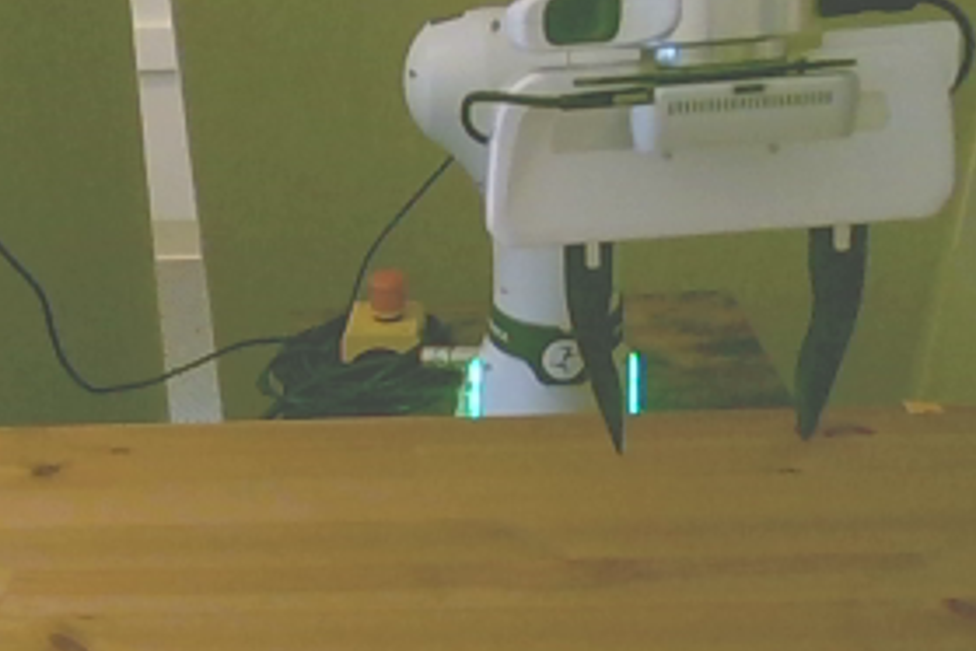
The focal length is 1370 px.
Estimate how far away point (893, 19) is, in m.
0.571
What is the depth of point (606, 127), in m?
0.581
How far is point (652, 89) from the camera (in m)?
0.572
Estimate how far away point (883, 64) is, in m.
0.563
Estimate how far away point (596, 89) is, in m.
0.565
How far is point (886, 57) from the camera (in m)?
0.562
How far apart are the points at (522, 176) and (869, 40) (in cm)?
14.9
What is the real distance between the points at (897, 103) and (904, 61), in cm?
1.7
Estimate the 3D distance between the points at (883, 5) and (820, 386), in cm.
16.1
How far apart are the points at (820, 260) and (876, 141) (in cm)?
5.4
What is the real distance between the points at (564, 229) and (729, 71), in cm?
9.2
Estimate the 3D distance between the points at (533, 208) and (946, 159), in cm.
17.2
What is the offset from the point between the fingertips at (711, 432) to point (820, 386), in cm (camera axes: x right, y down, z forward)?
4.3, -1.9, -2.2
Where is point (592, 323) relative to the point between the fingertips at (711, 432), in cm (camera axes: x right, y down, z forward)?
-6.0, -4.7, -2.5
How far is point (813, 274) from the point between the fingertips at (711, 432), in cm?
8.4
